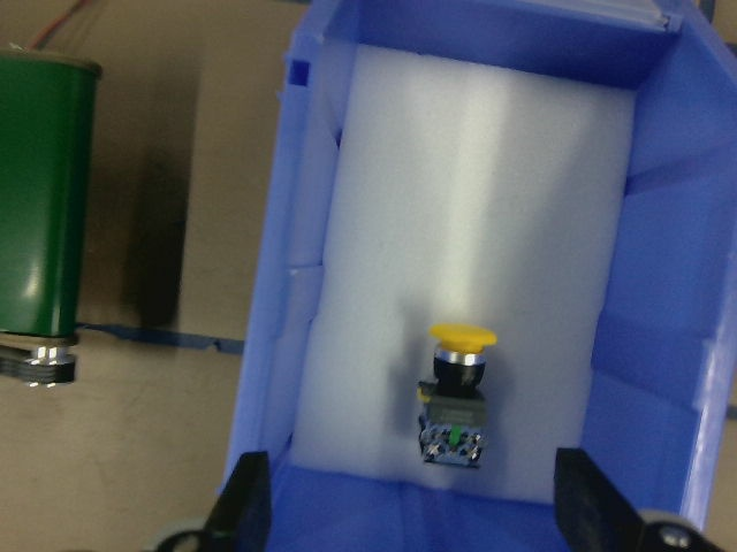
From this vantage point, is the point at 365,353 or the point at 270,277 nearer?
the point at 270,277

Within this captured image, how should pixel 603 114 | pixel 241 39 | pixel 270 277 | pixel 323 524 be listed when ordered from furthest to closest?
pixel 241 39 > pixel 603 114 > pixel 323 524 > pixel 270 277

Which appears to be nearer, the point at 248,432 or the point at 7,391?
the point at 248,432

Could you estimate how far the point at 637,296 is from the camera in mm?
289

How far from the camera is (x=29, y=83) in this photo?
29.1cm

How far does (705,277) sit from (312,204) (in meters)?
0.18

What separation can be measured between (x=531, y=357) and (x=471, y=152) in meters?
0.13

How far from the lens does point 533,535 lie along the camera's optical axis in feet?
0.98

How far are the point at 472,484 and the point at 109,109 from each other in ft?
1.12

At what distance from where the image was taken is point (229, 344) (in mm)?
365

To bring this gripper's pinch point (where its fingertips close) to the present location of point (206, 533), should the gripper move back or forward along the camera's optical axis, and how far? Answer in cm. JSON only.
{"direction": "back", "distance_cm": 5.2}

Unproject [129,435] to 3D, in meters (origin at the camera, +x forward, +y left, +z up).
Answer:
(0.369, 0.166, -0.110)

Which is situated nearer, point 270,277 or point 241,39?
point 270,277

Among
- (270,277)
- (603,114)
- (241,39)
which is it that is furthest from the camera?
(241,39)

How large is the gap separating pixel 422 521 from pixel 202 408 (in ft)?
0.55

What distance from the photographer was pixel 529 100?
1.062 ft

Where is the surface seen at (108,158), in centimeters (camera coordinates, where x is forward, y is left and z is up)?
(36.3, 17.8, 8.0)

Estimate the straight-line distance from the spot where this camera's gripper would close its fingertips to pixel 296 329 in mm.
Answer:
128

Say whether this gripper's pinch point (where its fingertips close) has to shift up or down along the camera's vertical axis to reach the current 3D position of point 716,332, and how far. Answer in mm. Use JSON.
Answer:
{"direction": "up", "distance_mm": 34}

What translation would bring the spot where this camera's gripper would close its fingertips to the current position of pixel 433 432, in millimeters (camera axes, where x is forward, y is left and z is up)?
(140, -23, -31)

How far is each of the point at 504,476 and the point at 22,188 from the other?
32.6 centimetres

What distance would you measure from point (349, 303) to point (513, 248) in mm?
105

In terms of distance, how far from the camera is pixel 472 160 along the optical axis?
0.33 meters

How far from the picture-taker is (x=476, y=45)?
31.2 cm

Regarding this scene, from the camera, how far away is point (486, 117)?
0.33m

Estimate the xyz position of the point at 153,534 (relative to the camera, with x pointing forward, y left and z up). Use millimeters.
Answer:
(370, 150, -179)

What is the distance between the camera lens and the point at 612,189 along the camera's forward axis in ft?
1.06
